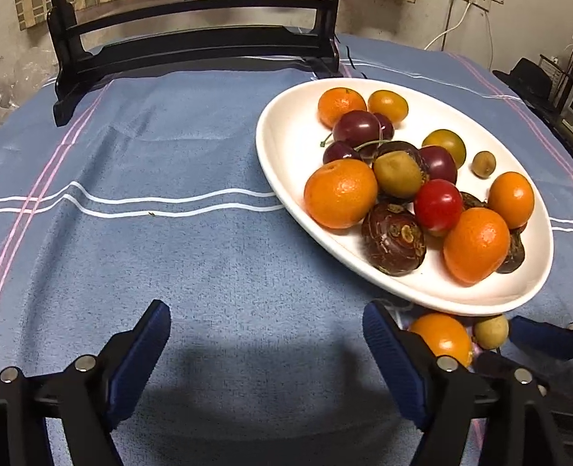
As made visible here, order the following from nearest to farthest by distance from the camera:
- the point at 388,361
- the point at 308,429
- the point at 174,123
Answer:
the point at 388,361
the point at 308,429
the point at 174,123

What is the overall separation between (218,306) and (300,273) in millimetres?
49

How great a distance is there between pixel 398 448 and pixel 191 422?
0.328ft

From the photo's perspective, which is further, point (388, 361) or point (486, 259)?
point (486, 259)

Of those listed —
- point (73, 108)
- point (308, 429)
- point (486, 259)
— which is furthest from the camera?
point (73, 108)

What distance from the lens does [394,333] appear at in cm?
9.0

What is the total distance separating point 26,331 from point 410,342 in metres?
0.185

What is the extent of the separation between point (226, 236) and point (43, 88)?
0.448 m

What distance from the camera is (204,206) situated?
0.620 ft

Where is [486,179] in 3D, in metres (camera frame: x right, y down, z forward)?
(0.196, -0.051, 0.233)

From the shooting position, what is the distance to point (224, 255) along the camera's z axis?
167 mm

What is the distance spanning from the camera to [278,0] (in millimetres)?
264

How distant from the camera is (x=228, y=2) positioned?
0.256 m

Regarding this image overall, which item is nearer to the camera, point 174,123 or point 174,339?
point 174,339

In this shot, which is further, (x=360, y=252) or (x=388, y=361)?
(x=360, y=252)

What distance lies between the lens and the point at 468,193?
0.555 feet

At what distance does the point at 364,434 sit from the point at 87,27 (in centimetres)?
46.3

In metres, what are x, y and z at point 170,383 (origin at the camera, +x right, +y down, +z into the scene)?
(-0.054, 0.073, 0.119)

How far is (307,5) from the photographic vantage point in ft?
0.898

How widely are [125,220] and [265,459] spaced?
0.542ft

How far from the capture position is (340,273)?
0.165m

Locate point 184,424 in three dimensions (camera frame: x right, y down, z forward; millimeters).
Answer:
(-45, 89, 108)

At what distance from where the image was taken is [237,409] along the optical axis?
0.381ft
